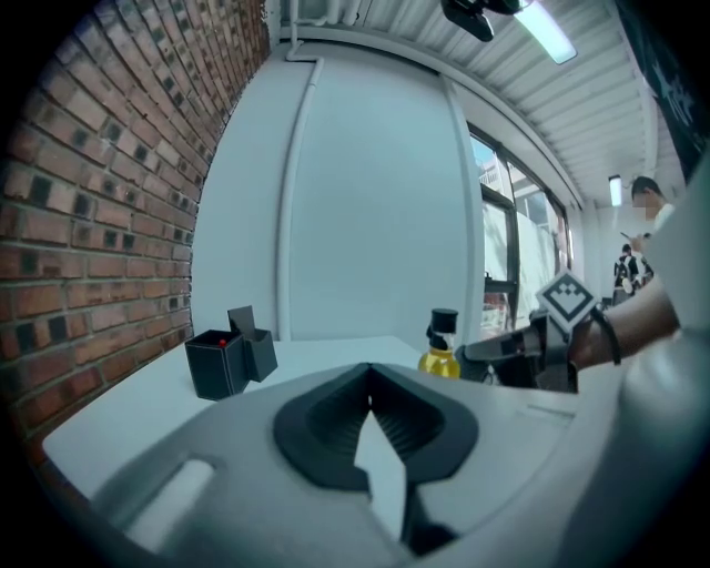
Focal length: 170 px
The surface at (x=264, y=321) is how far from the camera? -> 55.3 cm
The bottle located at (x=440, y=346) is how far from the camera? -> 18.1 cm
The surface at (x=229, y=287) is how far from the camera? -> 52.0 cm
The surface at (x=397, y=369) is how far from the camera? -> 9.3 cm
